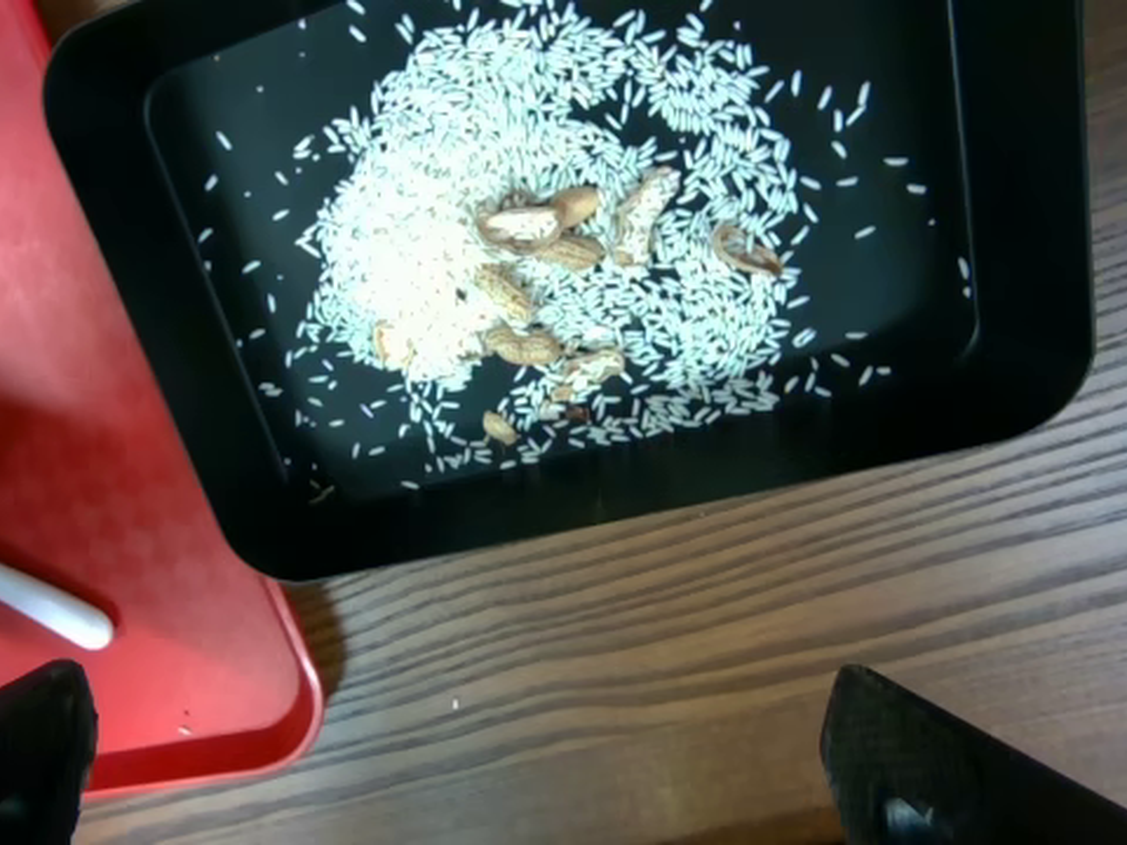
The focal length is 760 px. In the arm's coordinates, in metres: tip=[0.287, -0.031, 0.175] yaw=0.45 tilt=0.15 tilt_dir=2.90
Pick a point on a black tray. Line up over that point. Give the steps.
Black tray: pixel (973, 62)
Spot straight below the gripper: (520, 355)
Gap right in the picture ≈ 0.126 m
Gap up in the picture ≈ 0.090 m
Picture right, in the arm's axes = (cos(yaw), sin(yaw)) = (cos(0.45), sin(0.45)) = (0.900, 0.435)
Picture up, in the arm's axes = (-sin(yaw), cos(yaw)) = (-0.435, 0.900)
Move = gap right · picture right + gap up · picture up = 0.126 · (0.900, 0.435) + 0.090 · (-0.435, 0.900) = (0.074, 0.136) m
Target = tip + move = (0.287, -0.031) + (0.074, 0.136) = (0.361, 0.105) m
Length of the move = √(0.074² + 0.136²) = 0.155 m
Lined up before moving (within 0.02 m)? 0.155 ≥ 0.02, so no
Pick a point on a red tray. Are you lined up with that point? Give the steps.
Red tray: pixel (3, 411)
Spot straight below the gripper: (520, 355)
Gap right in the picture ≈ -0.207 m
Gap up in the picture ≈ -0.033 m
Picture right, in the arm's axes = (cos(yaw), sin(yaw)) = (cos(0.45), sin(0.45)) = (0.900, 0.435)
Picture up, in the arm's axes = (-sin(yaw), cos(yaw)) = (-0.435, 0.900)
Move = gap right · picture right + gap up · picture up = -0.207 · (0.900, 0.435) + (-0.033) · (-0.435, 0.900) = (-0.172, -0.120) m
Target = tip + move = (0.287, -0.031) + (-0.172, -0.120) = (0.115, -0.151) m
Length of the move = √((-0.172)² + (-0.120)²) = 0.210 m
Lined up (within 0.02 m)? 0.210 ≥ 0.02, so no
